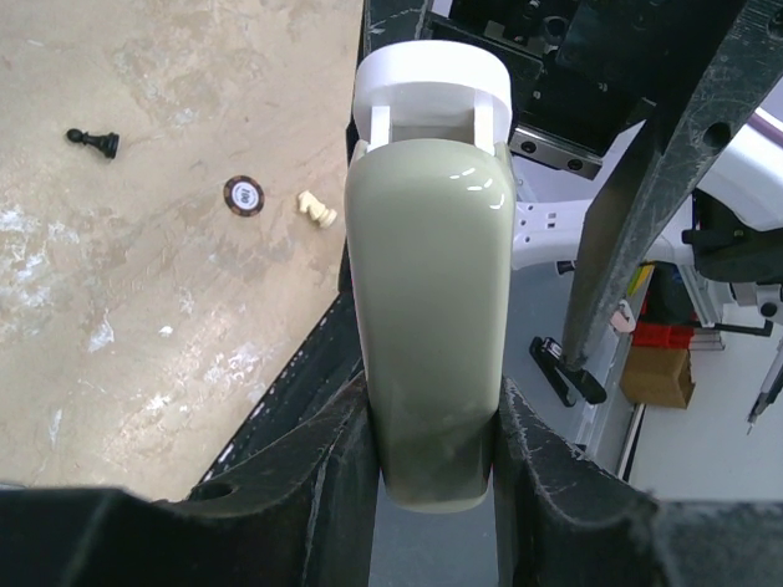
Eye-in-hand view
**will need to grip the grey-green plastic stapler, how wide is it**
26 mm.

